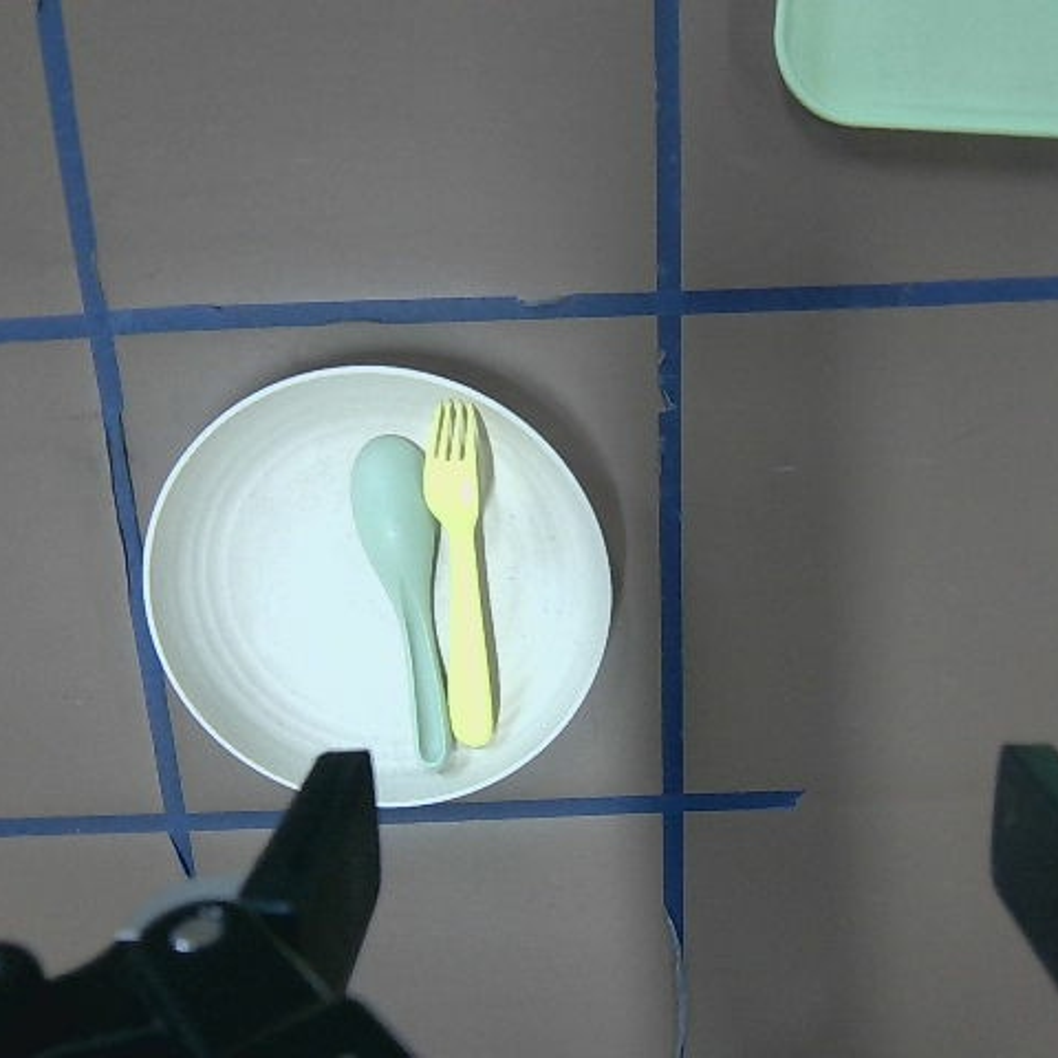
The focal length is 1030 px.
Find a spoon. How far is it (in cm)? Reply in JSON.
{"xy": [397, 527], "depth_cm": 44.3}
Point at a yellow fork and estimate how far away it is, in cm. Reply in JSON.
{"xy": [450, 457], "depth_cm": 43.2}
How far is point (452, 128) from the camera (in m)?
0.42
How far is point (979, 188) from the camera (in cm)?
42.8
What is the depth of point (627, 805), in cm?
50.3
